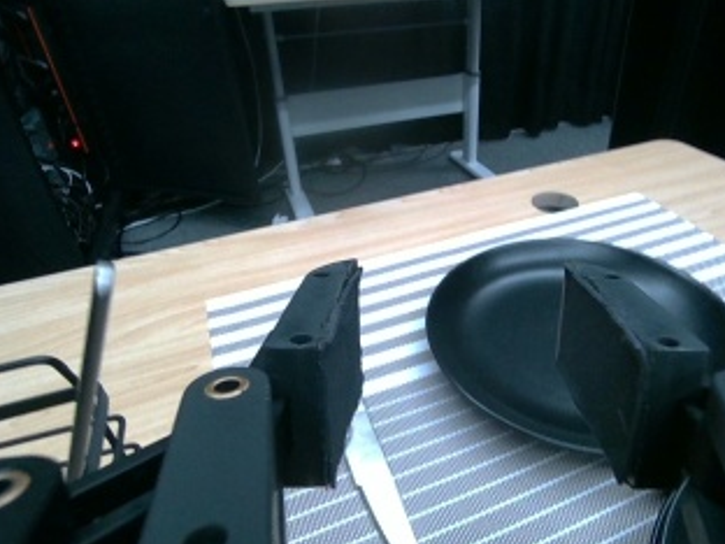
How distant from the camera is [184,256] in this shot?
49.1 centimetres

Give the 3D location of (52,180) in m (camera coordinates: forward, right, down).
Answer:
(1.494, -0.860, -0.256)

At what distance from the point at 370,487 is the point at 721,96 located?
1552mm

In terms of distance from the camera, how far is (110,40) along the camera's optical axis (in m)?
1.559

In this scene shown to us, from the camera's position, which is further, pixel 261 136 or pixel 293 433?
pixel 261 136

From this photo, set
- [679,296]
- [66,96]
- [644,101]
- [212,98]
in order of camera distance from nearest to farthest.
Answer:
[679,296] < [644,101] < [212,98] < [66,96]

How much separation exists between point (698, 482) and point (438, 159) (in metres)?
2.151

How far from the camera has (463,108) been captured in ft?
6.369

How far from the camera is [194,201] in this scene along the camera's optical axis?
198.2cm

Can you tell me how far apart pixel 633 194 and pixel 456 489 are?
0.405 meters

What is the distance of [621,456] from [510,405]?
0.749 feet

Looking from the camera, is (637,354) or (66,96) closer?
(637,354)

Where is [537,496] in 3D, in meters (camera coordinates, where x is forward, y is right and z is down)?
(0.261, 0.094, 0.120)

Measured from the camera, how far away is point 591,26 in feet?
6.982

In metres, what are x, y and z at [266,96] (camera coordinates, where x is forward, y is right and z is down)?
(1.784, -0.328, -0.606)

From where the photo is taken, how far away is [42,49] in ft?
5.177

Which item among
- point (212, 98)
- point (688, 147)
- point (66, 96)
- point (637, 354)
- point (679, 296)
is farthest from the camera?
point (66, 96)

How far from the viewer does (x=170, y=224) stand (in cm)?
185.1

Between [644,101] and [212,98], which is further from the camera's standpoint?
[212,98]

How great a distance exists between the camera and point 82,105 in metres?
1.710

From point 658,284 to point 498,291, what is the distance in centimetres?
12.1

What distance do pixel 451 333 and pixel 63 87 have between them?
1.741 m

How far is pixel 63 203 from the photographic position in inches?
57.79
